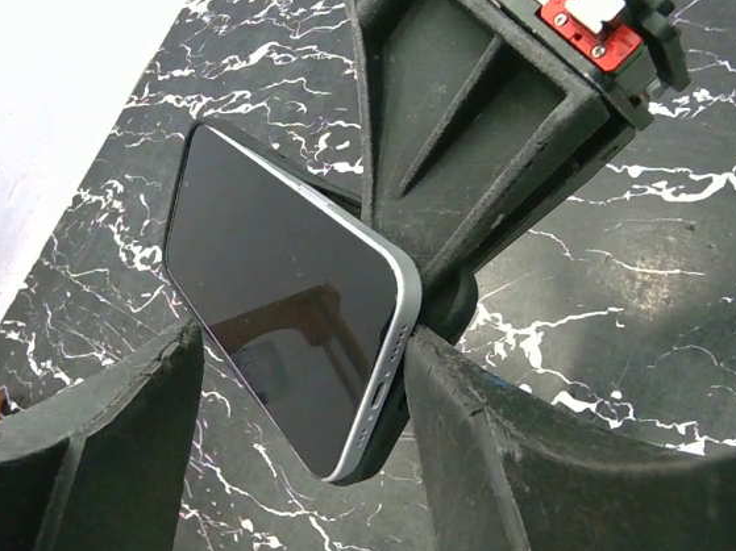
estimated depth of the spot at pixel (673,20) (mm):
346
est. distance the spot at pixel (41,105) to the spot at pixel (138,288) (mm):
256
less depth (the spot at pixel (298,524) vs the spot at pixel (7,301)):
spot at pixel (298,524)
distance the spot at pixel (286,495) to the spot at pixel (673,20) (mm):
361
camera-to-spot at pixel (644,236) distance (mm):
306
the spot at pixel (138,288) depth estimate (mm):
474
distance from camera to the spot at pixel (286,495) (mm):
339
